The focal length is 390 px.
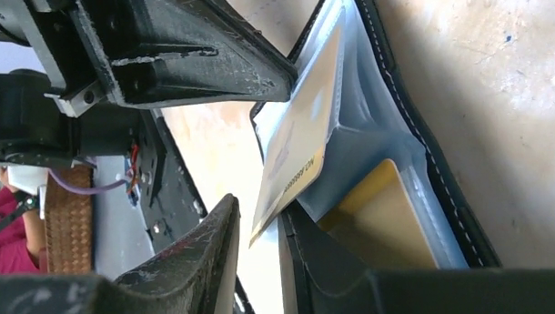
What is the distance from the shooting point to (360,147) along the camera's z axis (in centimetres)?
12.7

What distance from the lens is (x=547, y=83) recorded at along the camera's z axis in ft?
0.310

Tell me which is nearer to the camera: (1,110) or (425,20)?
(425,20)

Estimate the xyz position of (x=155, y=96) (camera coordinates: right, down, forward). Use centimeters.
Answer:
(-5.8, -2.8, 18.5)

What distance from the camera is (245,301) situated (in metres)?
0.240

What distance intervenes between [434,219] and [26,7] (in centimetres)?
16.5

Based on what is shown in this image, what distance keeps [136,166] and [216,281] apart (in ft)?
1.194

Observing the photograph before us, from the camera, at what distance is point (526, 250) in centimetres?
10.0

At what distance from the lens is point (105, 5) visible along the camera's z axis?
0.160 m

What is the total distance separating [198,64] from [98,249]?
2.269 feet

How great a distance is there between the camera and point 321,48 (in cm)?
14.9

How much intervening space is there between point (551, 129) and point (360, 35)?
6.5cm

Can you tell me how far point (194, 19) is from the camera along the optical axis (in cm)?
15.3

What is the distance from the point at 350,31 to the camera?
134mm

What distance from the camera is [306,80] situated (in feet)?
0.507

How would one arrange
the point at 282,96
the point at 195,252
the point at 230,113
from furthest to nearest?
the point at 230,113, the point at 282,96, the point at 195,252

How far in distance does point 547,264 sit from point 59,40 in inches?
7.50

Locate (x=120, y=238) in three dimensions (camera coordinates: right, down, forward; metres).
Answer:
(-0.226, 0.118, 0.564)

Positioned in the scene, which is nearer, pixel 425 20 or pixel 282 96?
pixel 425 20

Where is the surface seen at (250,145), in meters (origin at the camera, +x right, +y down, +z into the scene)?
(-0.016, -0.007, 0.227)

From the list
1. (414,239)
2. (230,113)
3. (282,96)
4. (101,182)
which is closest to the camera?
(414,239)

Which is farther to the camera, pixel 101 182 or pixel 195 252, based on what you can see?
pixel 101 182

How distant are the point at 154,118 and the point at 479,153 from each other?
34.6 cm
